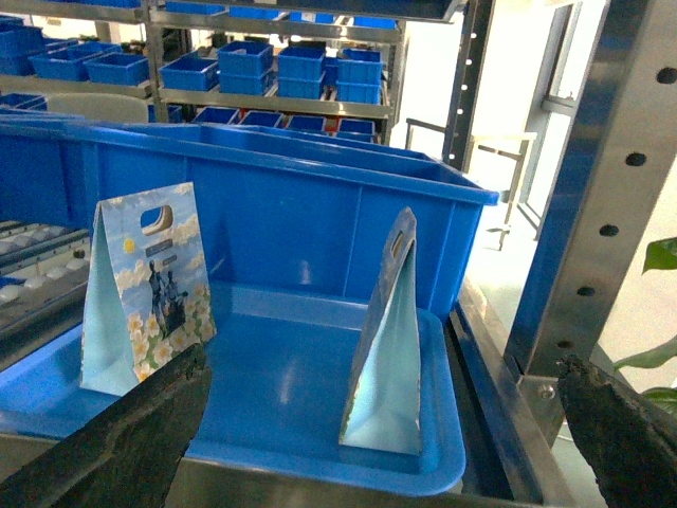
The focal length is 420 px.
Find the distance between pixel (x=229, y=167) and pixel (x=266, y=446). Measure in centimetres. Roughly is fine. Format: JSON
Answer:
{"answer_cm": 28}
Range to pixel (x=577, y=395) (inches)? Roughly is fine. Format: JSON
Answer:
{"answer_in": 4}
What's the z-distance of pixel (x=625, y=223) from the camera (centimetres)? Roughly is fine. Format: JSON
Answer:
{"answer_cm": 29}
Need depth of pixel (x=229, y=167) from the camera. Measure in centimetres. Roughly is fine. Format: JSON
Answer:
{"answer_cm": 45}
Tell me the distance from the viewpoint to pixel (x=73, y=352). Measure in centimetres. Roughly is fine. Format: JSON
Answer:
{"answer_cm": 35}
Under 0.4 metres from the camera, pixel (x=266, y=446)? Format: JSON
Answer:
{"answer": true}
